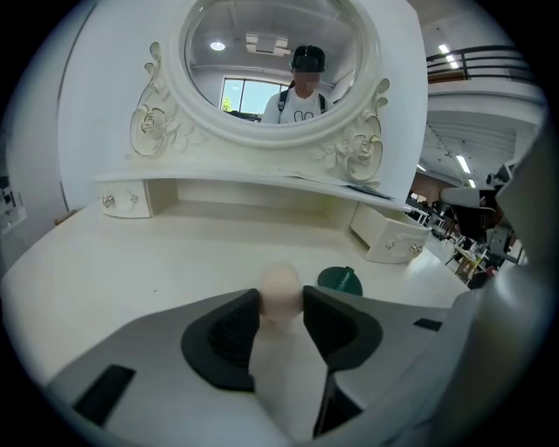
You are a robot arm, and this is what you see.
The front-to-back separation from the surface at <379, 285> back to the surface at <393, 269> is 0.03 meters.
The camera is separated from the surface at <303, 154> by 0.28 meters.
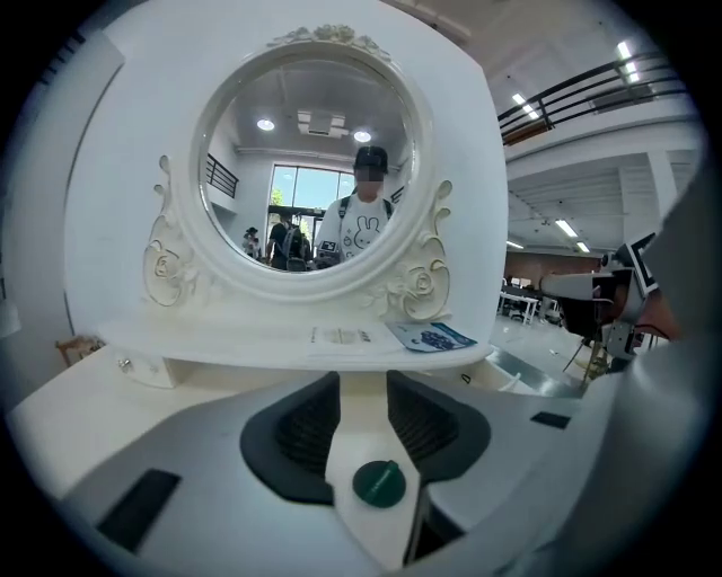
The camera is separated from the surface at <502, 249> by 0.46 meters.
